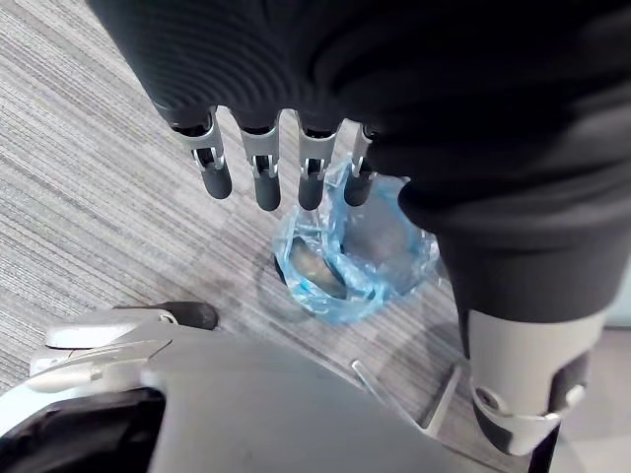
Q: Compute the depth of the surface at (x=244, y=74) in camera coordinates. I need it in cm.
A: 6.4
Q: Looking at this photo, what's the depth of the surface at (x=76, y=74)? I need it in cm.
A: 53.9
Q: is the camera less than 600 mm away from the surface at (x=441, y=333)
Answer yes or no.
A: No.
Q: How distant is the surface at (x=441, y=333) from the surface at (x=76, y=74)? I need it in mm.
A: 987
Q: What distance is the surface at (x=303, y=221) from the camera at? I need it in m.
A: 0.419
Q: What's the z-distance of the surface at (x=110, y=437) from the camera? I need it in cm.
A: 10.4
